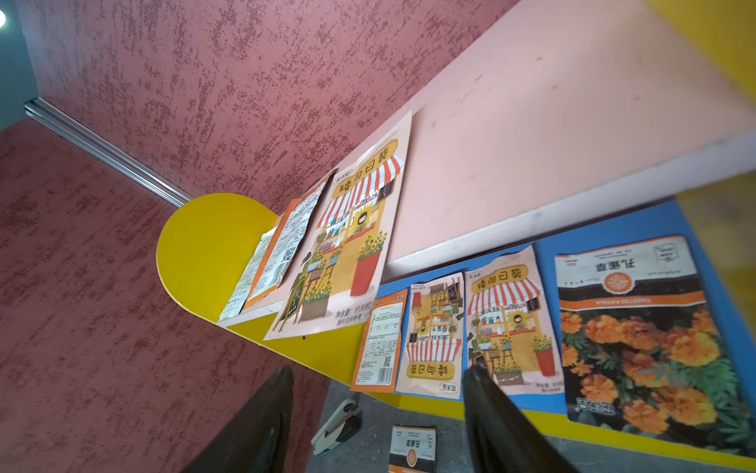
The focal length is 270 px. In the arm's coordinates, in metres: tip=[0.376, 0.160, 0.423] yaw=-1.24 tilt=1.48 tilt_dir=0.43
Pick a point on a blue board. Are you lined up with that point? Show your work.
Blue board: pixel (660, 220)
Spot straight below the gripper: (379, 385)
Offset right in the picture ~ 0.168 m
Offset up in the picture ~ 0.192 m
Picture right, in the arm's axes = (cos(yaw), sin(yaw)) = (cos(-1.24), sin(-1.24)) = (0.325, -0.946)
Picture up, in the arm's axes = (-sin(yaw), cos(yaw)) = (0.946, 0.325)
Move = offset right * picture right + offset up * picture up = 0.168 * (0.325, -0.946) + 0.192 * (0.946, 0.325) = (0.236, -0.097) m
New position = tip + move = (0.376, 0.160) + (0.236, -0.097) = (0.612, 0.063) m
Length of the move = sqrt(0.236**2 + (-0.097)**2) = 0.255 m
Lined up (within 0.02 m)? 0.255 >= 0.02, so no
